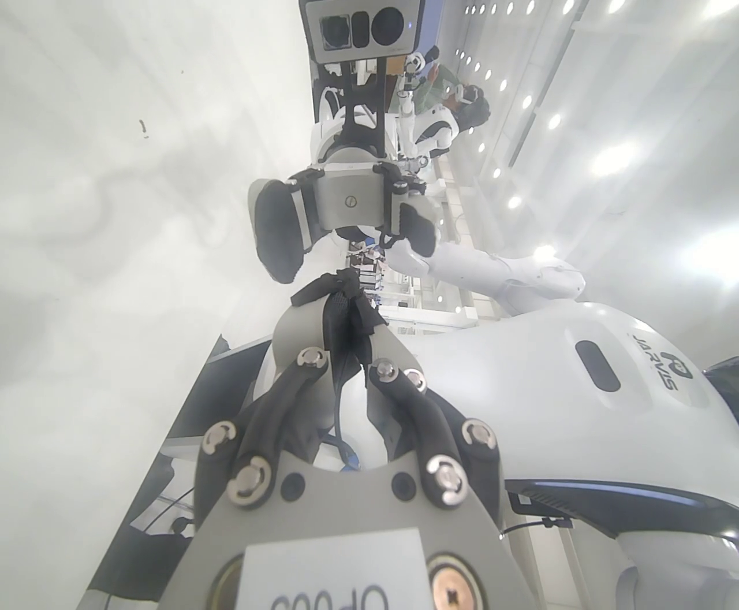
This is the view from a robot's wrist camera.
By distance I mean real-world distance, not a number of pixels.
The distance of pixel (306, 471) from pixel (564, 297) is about 58.0 centimetres.
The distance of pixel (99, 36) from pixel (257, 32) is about 26.7 centimetres.
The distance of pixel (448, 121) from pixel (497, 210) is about 391.7 centimetres.
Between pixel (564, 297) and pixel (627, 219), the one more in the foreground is pixel (564, 297).
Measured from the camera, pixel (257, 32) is 34.6 centimetres away.
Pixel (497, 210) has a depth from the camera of 523.2 centimetres.
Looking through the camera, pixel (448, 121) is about 200.6 centimetres away.
